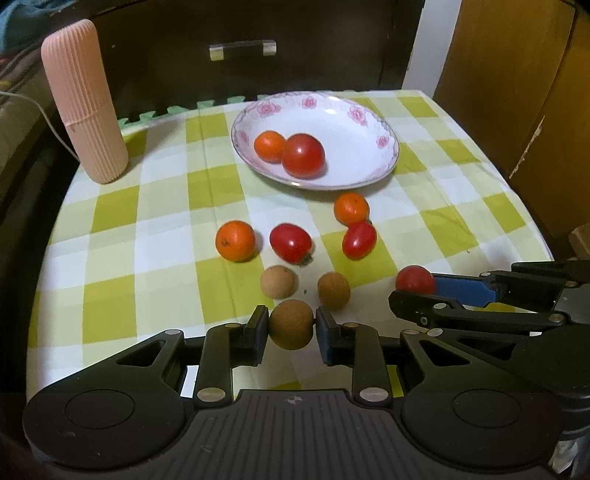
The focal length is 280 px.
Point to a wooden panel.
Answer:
[516, 92]

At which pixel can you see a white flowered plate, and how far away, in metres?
(368, 181), 0.240 metres

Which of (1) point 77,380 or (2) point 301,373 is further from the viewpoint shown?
(2) point 301,373

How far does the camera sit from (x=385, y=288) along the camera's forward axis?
0.224 metres

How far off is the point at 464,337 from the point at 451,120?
0.434m

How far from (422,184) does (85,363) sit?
0.384 meters

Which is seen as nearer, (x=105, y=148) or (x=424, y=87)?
(x=105, y=148)

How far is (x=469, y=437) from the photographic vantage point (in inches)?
1.53

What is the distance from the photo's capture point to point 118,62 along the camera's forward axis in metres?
0.259

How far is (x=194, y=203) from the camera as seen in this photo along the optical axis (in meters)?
0.256

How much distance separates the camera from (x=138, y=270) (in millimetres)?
211

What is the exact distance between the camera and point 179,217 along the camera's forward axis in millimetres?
246

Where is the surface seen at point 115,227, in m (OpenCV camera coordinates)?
(-0.178, -0.022, 0.233)

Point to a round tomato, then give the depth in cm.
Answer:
(415, 280), 16.6 cm

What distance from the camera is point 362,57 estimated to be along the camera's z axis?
350 millimetres

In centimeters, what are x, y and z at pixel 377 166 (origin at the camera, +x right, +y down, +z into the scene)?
(8.9, -8.9, 27.7)

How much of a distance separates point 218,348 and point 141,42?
39.7 cm

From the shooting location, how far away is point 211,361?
0.256 feet

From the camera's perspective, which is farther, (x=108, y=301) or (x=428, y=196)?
(x=428, y=196)

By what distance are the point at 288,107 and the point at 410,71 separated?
2.428 ft

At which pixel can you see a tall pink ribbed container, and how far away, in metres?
(84, 103), 0.174 metres
